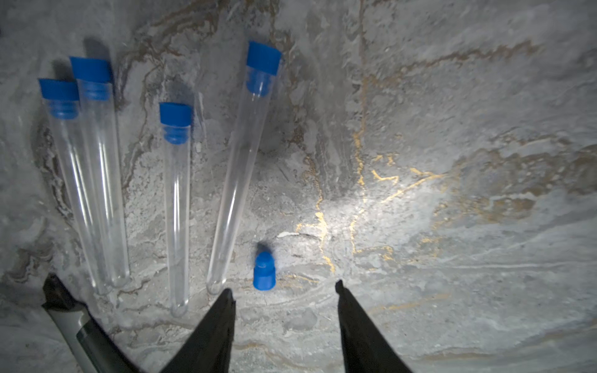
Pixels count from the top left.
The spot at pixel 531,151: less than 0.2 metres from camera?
Yes.
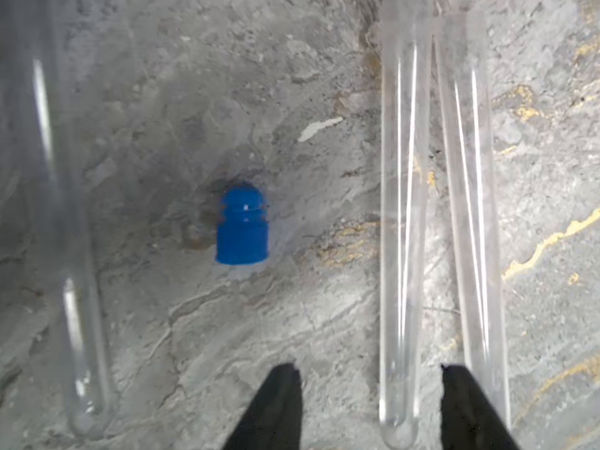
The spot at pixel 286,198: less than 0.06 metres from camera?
No.
